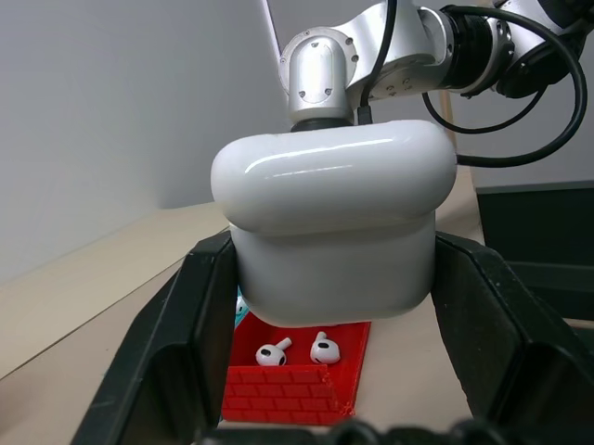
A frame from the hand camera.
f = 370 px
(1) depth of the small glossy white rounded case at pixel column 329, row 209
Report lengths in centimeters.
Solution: 7.4 cm.
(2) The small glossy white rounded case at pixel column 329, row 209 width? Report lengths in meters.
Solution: 0.047 m.
